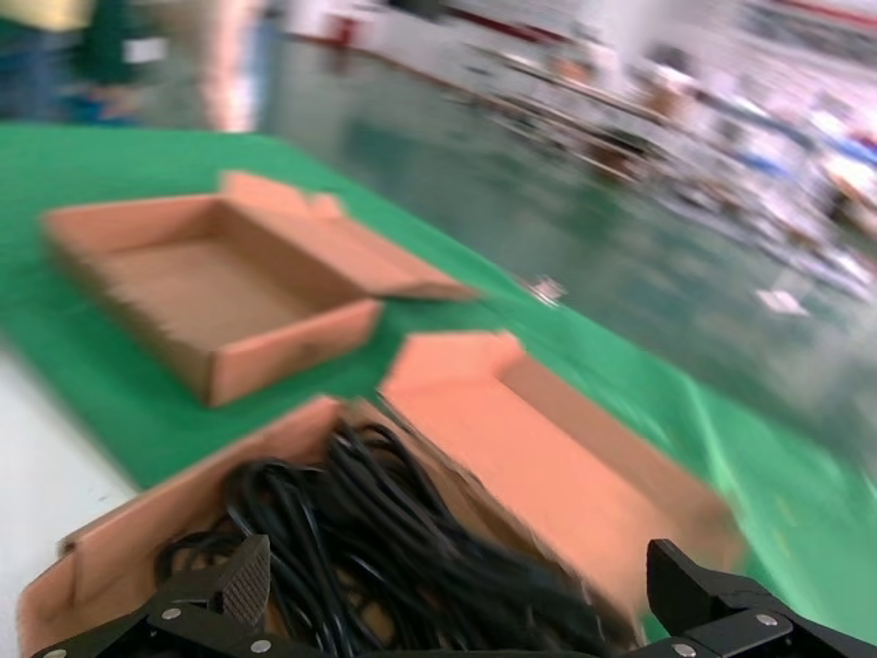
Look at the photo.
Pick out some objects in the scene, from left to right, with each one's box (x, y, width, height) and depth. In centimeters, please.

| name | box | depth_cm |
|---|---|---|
| brown cardboard box | [19, 333, 722, 324] | 41.7 |
| brown cardboard box | [45, 173, 429, 233] | 54.0 |
| black cable | [155, 425, 458, 233] | 30.3 |
| brown cardboard box | [644, 82, 44, 39] | 389.6 |

